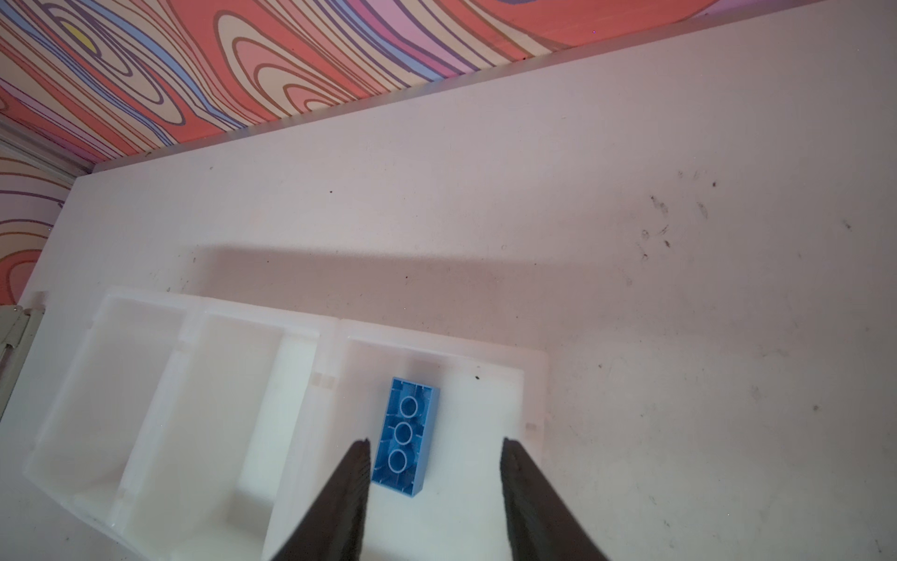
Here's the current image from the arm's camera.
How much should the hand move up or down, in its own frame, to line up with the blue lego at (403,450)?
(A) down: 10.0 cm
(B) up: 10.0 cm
(A) down: 10.0 cm
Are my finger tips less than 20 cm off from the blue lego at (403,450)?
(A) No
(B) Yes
(B) Yes
